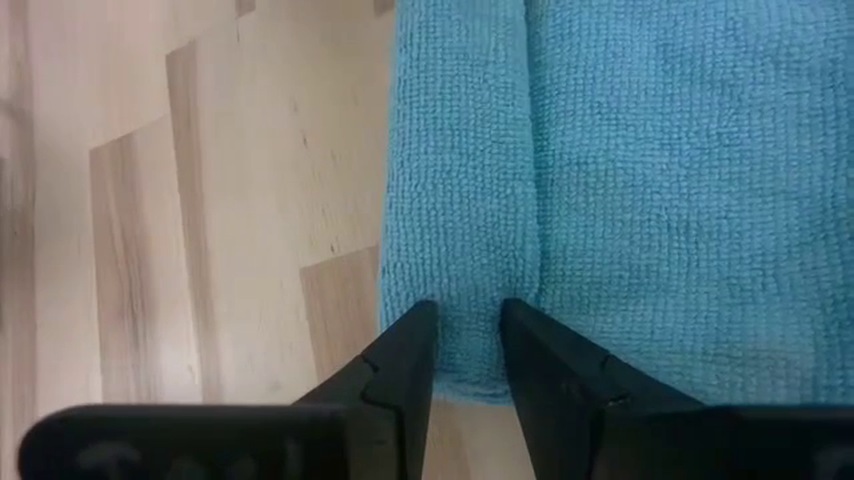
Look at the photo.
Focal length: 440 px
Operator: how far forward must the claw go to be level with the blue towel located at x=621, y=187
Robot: The blue towel located at x=621, y=187 is 0.4 in ahead.
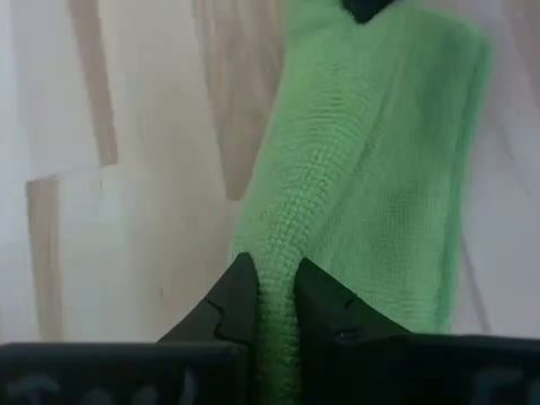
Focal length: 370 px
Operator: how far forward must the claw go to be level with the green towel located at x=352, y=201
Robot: The green towel located at x=352, y=201 is 1.5 in ahead.
